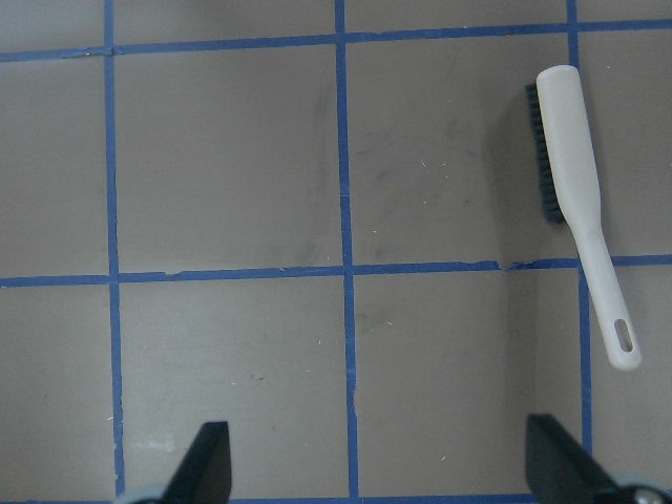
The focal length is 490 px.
**Question:** how big is the brush handle @ (622, 345) lengthwise
In cm, please.
**Answer:** 12.0 centimetres

**Question:** How far from the camera would you say the brush handle @ (622, 345) is (cm)?
**Answer:** 40.9 centimetres

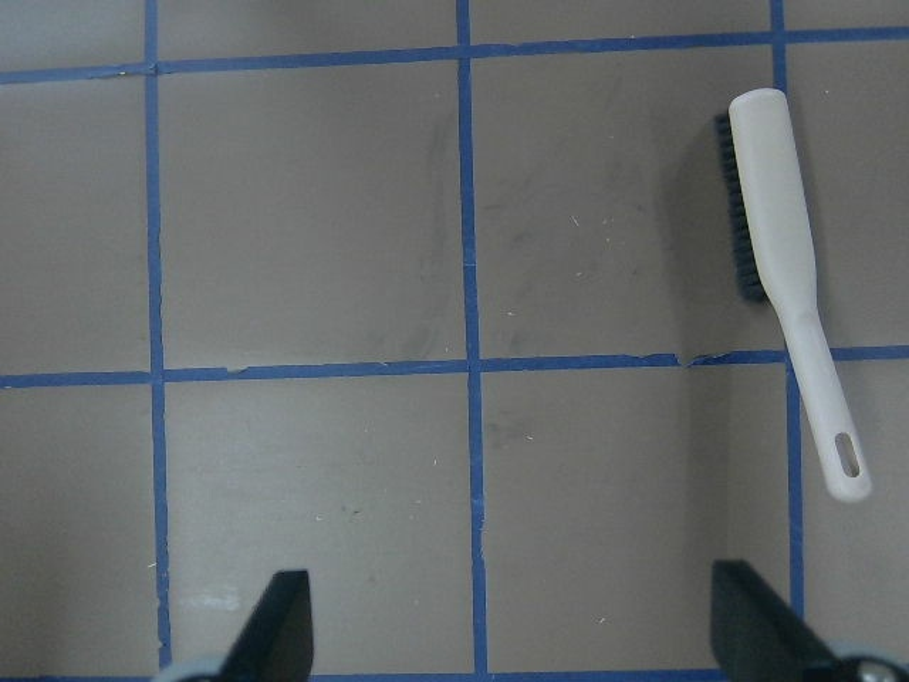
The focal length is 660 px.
**Question:** How far from the camera would you say the brush handle @ (834, 434) is (cm)?
**Answer:** 40.9 centimetres

